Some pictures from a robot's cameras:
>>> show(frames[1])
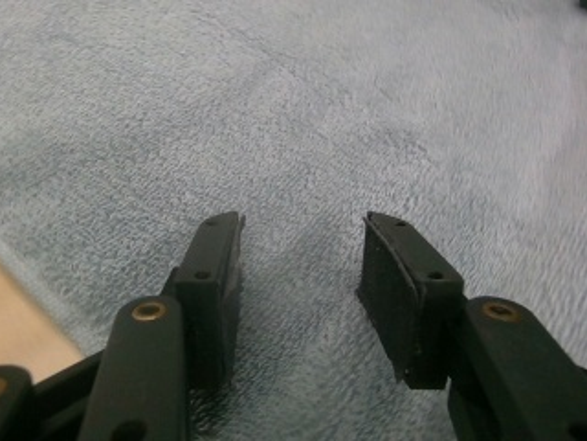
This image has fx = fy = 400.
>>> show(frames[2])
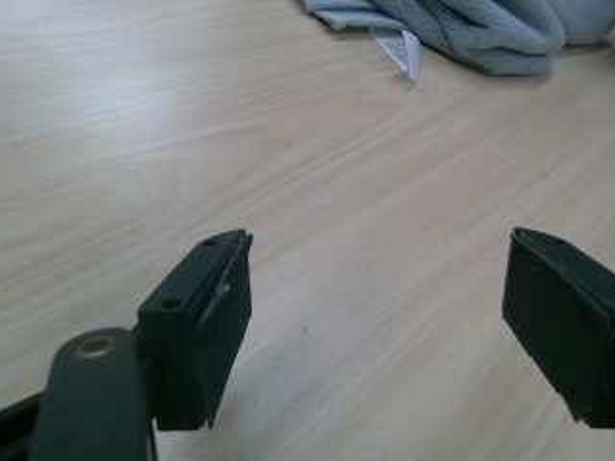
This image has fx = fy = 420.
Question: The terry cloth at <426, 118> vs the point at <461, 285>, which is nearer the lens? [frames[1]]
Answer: The point at <461, 285>.

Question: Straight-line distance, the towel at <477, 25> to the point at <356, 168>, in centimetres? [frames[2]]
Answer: Approximately 16.5 cm.

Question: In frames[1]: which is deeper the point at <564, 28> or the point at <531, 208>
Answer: The point at <564, 28>.

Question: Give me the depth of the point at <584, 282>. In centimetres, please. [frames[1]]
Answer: Approximately 13.0 cm.

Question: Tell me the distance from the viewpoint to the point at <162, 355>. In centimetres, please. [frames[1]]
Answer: Approximately 5.8 cm.

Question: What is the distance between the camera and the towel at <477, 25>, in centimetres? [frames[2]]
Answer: Approximately 28.2 cm.

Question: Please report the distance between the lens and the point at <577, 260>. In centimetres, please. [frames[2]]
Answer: Approximately 8.0 cm.

